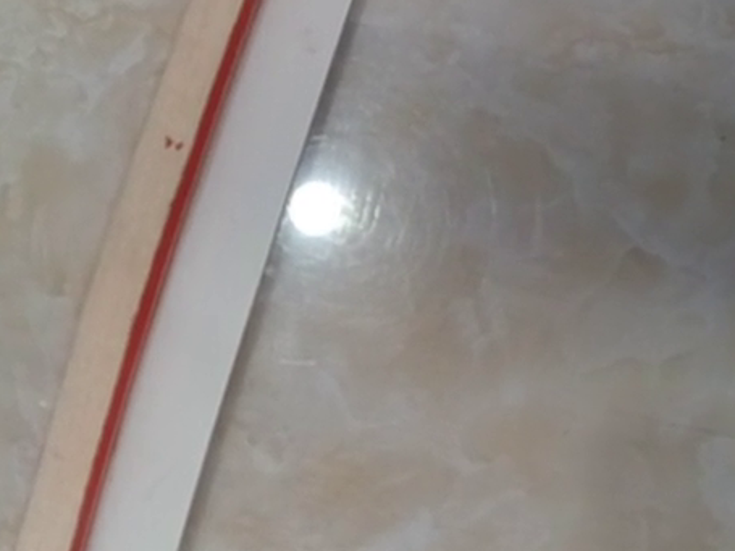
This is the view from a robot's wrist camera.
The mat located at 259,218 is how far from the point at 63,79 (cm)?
My estimate is 8.0 cm.
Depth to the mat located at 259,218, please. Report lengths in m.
Roughly 0.218 m.
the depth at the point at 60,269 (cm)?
Maybe 23.3 cm.
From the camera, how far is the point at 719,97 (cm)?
20.7 cm, roughly.
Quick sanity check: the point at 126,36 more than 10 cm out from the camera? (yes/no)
Yes.
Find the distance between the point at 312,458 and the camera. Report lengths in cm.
Maybe 21.6 cm.
